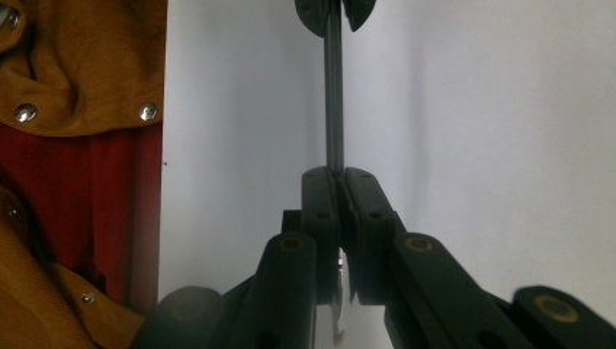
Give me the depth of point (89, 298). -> 22.9 cm
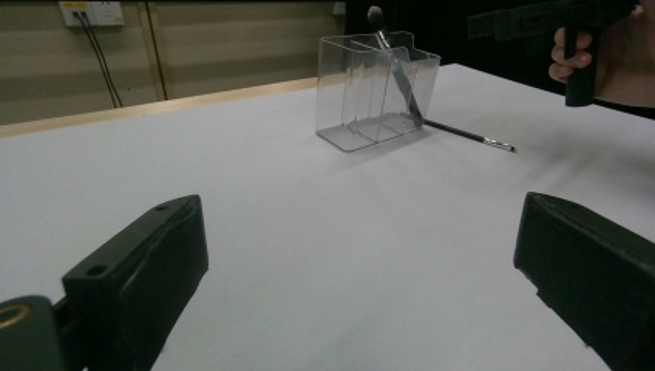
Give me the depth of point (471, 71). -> 64.4 cm
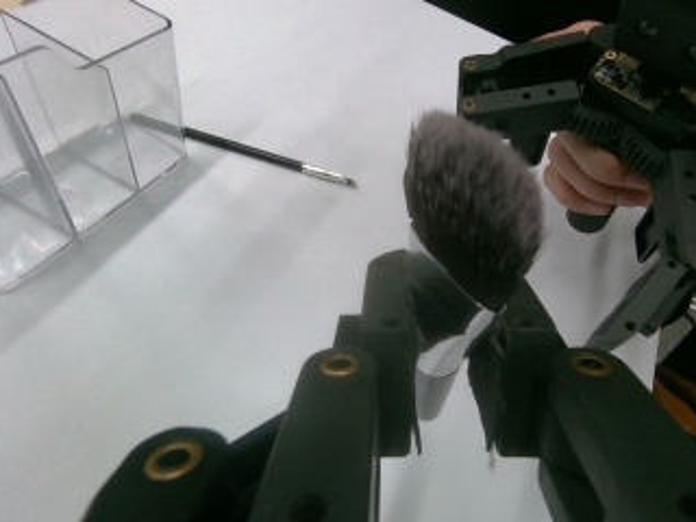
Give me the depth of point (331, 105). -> 35.7 cm
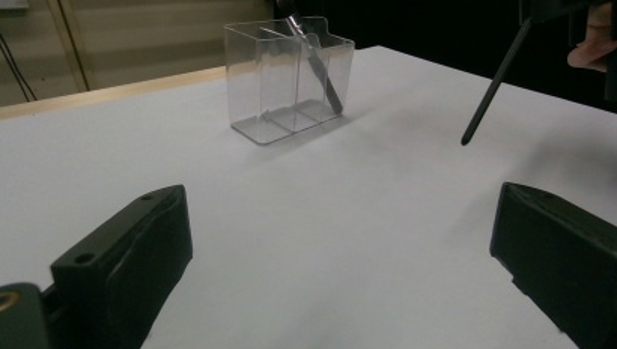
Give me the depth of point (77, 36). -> 118.3 cm
